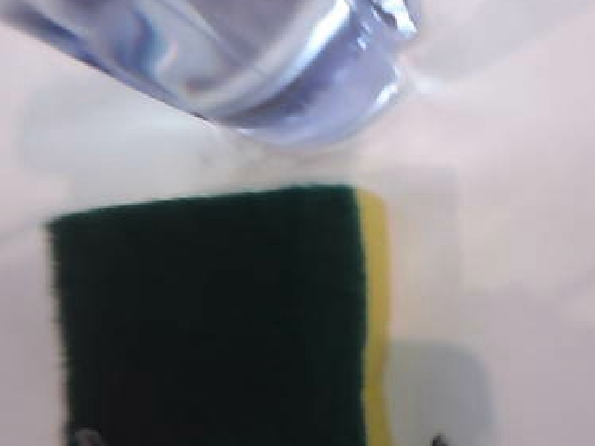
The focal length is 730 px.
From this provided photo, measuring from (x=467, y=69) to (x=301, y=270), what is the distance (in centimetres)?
6.2

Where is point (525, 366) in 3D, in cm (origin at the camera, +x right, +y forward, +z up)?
(5.0, 16.0, -3.1)

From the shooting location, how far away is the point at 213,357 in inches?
7.10

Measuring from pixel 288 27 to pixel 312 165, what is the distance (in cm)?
6.4

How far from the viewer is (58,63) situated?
20.2cm

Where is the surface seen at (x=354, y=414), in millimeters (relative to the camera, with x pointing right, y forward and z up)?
(13, 170, -44)

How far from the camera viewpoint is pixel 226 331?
18.0cm

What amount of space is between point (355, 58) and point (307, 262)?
0.177ft

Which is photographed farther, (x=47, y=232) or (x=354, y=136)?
(x=47, y=232)

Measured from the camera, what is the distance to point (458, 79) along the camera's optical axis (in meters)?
0.17

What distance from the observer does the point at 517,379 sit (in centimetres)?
16.0

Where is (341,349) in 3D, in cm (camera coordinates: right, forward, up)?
(1.0, 17.1, -2.9)

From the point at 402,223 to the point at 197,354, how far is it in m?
0.06

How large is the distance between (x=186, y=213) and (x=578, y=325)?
96 mm

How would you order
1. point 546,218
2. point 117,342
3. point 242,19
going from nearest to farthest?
point 242,19, point 546,218, point 117,342

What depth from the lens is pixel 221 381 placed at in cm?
18.0

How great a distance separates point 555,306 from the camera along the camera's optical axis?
158mm

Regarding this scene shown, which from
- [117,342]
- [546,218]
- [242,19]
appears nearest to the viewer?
[242,19]

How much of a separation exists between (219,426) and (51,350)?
52 millimetres

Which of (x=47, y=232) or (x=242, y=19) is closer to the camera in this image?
(x=242, y=19)

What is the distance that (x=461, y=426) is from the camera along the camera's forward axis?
164 millimetres

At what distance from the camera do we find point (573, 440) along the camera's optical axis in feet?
0.51

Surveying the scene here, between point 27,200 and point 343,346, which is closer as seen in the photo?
point 343,346
